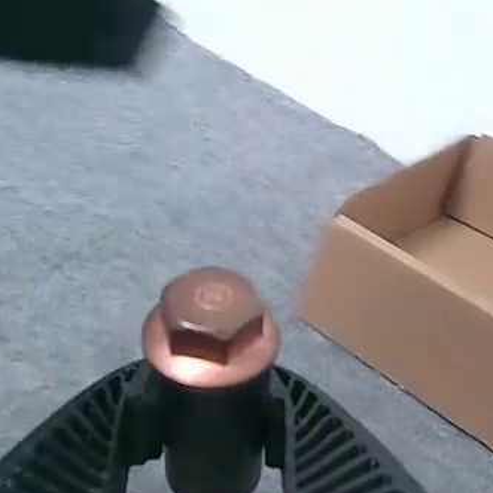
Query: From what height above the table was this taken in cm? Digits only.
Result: 23.6
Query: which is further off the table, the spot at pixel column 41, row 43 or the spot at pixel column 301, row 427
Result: spot at pixel column 41, row 43
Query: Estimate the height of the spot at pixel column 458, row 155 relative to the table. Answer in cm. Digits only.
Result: 5.2
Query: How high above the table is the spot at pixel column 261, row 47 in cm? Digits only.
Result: 2.1
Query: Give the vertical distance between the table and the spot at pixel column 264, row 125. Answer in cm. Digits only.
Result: 0.0
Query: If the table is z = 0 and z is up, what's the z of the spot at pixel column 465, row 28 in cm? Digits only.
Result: 11.0
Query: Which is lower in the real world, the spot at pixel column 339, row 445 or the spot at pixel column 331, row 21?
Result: spot at pixel column 331, row 21
